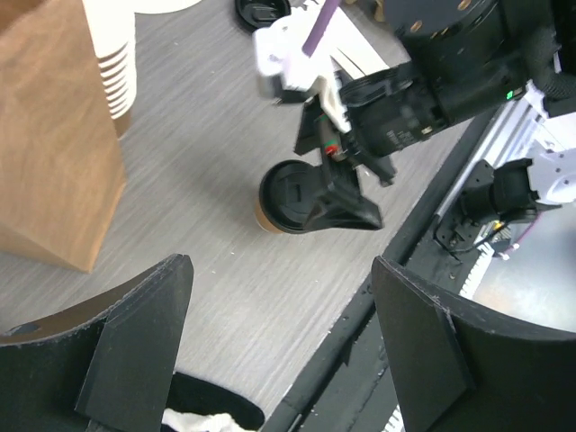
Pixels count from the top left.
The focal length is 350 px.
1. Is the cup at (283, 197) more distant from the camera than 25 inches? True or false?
False
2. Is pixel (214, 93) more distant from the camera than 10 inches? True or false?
True
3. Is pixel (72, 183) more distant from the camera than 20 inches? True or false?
False
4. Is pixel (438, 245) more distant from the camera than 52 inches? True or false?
False
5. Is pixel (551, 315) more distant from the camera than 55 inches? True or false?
False
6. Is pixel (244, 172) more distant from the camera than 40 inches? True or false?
False
